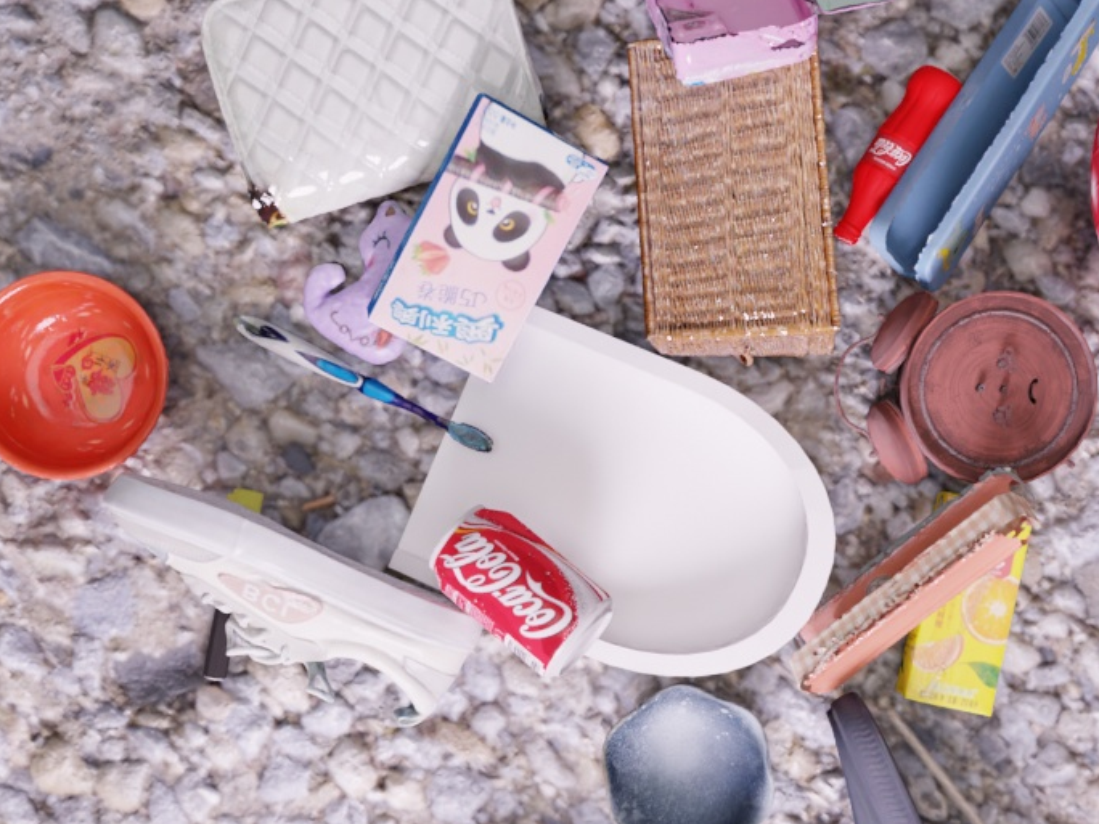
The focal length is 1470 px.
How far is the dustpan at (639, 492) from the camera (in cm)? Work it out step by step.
Edge pixels: (443, 441), (819, 601)
True size across the view ≈ 25.8 cm
Size in the image = √((819 − 443)² + (601 − 441)²) = 409 px
Depth = focal length × true size ÷ size in the image = 1470 × 25.8 ÷ 409 = 92.7 cm
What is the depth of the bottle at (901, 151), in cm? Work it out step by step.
Edge pixels: (944, 69), (834, 235)
True size across the view ≈ 12.6 cm
Size in the image = √((944 − 834)² + (235 − 69)²) = 199 px
Depth = focal length × true size ÷ size in the image = 1470 × 12.6 ÷ 199 = 93.1 cm
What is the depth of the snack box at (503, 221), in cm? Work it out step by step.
Edge pixels: (545, 127), (428, 352)
True size across the view ≈ 15.5 cm
Size in the image = √((545 − 428)² + (352 − 127)²) = 254 px
Depth = focal length × true size ÷ size in the image = 1470 × 15.5 ÷ 254 = 89.7 cm
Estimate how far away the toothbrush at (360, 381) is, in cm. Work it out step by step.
Edge pixels: (234, 319), (492, 449)
True size across the view ≈ 18.4 cm
Size in the image = √((492 − 234)² + (449 − 319)²) = 289 px
Depth = focal length × true size ÷ size in the image = 1470 × 18.4 ÷ 289 = 93.6 cm
